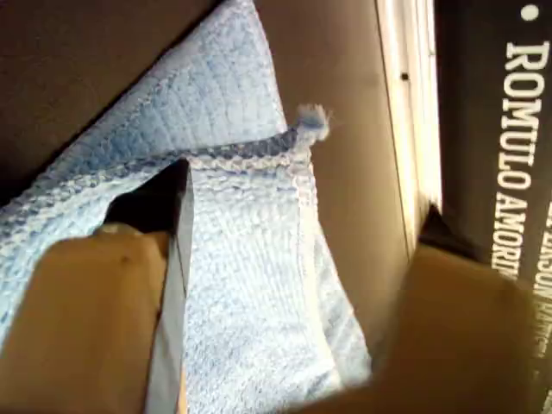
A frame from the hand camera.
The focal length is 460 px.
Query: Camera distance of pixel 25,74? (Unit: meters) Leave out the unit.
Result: 0.114
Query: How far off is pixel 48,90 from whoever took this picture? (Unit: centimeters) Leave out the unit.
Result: 11.9
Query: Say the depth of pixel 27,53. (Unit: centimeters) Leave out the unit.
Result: 11.3
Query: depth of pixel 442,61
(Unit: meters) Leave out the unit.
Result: 0.346
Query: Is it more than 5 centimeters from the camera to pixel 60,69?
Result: Yes
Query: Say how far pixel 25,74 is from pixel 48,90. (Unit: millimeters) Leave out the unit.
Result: 7
